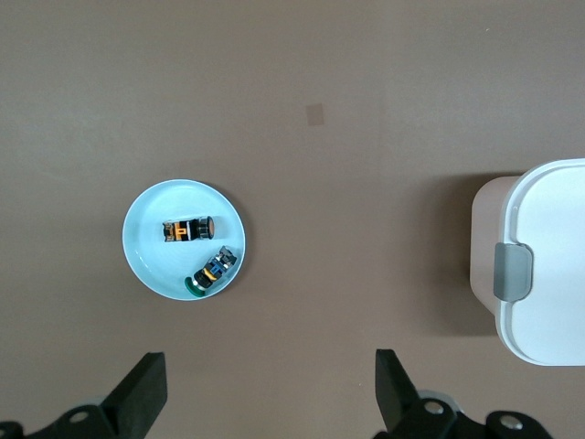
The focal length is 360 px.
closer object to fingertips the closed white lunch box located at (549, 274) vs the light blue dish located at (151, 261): The closed white lunch box
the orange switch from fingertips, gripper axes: Left 5.7 in, up 1.0 in, forward 13.5 in
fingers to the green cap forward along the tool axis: 13.8 in
